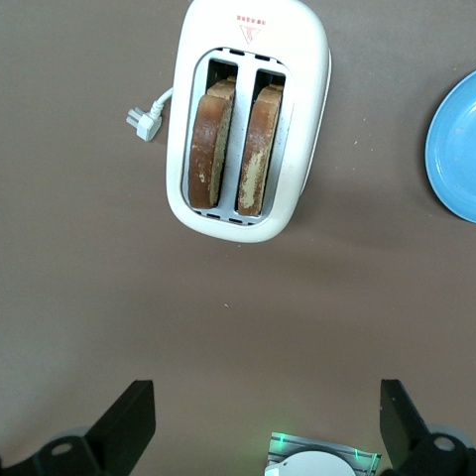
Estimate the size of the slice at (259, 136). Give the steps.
True size ≈ 11.3 cm
Endpoints: (246, 214), (269, 85)
Size in the image = √((269 − 246)² + (214 − 85)²) = 131 px
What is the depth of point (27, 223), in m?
0.57
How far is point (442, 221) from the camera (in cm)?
51.6
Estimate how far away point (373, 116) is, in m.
0.48
